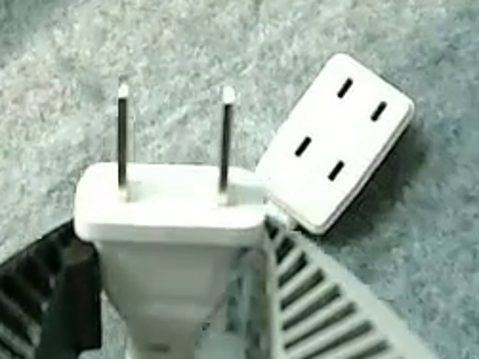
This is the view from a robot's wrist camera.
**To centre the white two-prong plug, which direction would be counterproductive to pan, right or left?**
Right.

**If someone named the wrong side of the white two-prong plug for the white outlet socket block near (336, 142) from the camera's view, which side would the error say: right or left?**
Left.

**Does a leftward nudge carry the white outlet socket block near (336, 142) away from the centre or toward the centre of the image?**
Toward the centre.

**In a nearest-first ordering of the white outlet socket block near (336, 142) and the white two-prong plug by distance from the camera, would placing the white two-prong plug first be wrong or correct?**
Correct.

